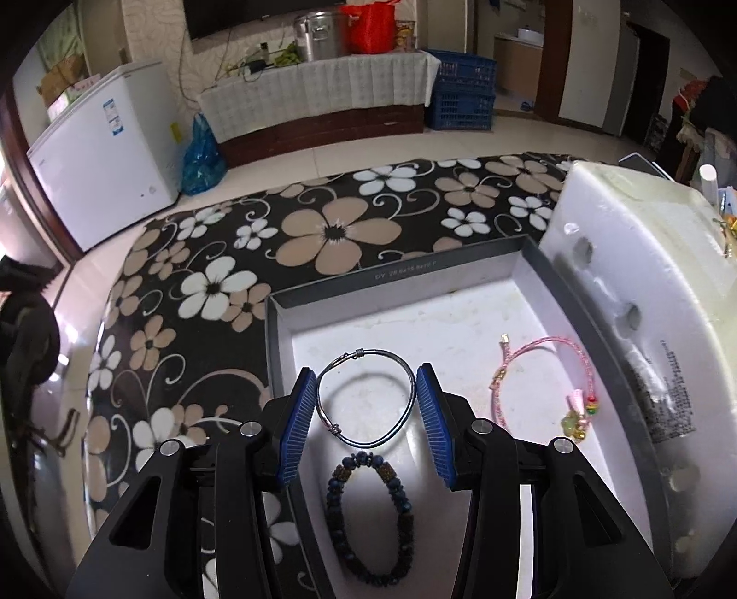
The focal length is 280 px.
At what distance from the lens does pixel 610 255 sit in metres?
0.117

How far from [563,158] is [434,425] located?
467 millimetres

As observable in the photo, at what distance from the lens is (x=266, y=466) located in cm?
6.4

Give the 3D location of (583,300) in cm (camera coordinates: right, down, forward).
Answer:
(14.1, -0.3, 14.8)

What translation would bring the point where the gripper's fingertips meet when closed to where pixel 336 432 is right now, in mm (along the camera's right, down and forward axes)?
(-16, 30, 4)

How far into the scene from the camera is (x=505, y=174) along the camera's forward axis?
0.288m

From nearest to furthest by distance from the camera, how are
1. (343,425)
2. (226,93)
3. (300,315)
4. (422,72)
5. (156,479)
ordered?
(156,479)
(343,425)
(300,315)
(226,93)
(422,72)

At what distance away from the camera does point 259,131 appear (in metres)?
1.172

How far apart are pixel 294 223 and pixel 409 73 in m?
1.376

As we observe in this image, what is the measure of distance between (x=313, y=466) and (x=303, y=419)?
0.052m

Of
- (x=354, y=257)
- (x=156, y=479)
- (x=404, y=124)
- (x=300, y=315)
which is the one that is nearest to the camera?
(x=156, y=479)

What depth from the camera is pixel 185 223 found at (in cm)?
26.8

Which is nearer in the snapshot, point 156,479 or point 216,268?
point 156,479

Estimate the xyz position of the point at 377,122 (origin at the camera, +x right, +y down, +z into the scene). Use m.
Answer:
(0.046, -0.969, 1.287)

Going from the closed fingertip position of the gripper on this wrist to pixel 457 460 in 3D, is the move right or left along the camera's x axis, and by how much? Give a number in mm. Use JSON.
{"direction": "right", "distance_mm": 25}

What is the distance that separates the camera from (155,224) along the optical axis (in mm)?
280

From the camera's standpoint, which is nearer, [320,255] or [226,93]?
[320,255]

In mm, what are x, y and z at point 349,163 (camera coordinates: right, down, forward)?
(-87, -645, 1182)

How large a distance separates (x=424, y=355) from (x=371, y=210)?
0.148 m

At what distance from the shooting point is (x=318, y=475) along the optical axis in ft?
0.405

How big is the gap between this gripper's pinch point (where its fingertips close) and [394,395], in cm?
2.6

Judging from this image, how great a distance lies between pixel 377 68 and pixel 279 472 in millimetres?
1526

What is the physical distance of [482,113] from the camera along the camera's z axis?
1350 millimetres

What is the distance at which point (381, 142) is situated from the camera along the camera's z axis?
1316 mm

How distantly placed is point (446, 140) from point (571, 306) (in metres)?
1.520

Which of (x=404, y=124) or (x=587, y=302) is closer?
(x=587, y=302)

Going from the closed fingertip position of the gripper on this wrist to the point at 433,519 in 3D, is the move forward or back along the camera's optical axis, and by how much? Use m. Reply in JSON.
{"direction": "back", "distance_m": 0.024}
